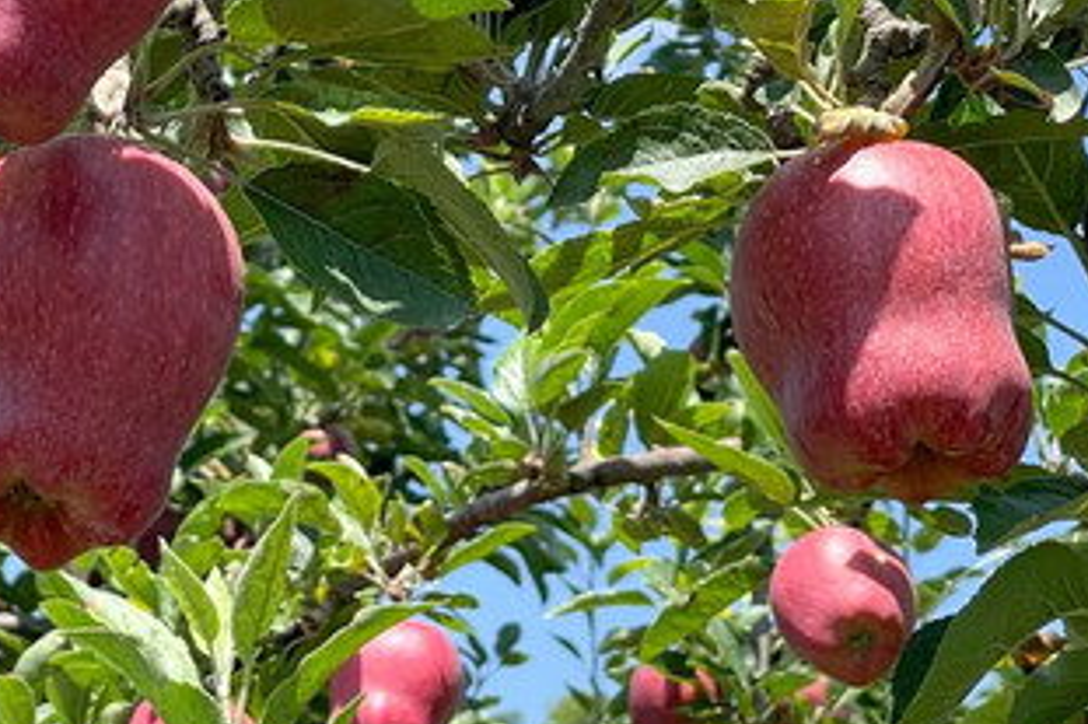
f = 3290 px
the apple at (68, 344) depth value: 67.6 cm
